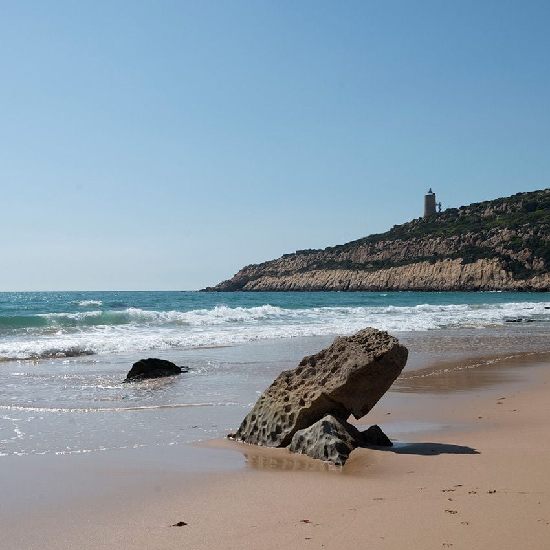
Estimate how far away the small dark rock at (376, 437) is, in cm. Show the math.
Opposite edges: (360, 432), (393, 445)
True size: about 33.4 cm
Size in the image = sqrt((393 - 360)^2 + (445 - 432)^2) = 35 px
Focal length: about 600 px
Depth = focal length * true size / size in the image = 600 * 33.4 / 35 = 572.6 cm
